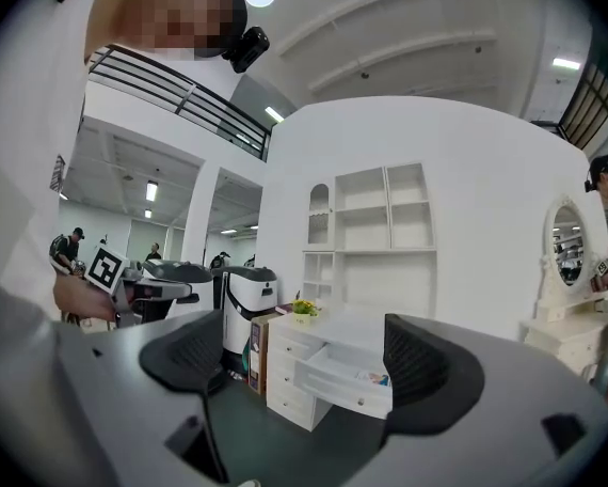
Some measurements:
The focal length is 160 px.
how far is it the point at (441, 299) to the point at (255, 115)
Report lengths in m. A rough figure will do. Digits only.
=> 5.43
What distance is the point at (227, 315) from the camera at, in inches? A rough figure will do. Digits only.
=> 55
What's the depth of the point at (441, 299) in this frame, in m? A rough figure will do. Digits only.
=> 0.87
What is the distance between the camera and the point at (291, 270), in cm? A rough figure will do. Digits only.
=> 182
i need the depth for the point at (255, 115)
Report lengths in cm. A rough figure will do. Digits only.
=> 372
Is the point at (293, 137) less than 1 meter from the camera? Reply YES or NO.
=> NO
